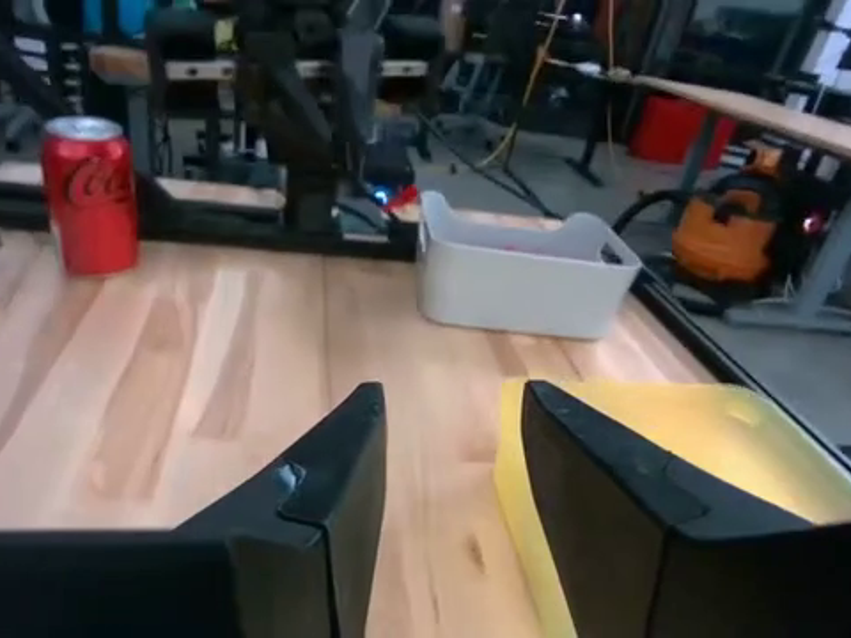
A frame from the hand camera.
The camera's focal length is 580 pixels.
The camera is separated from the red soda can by 43.9 cm.
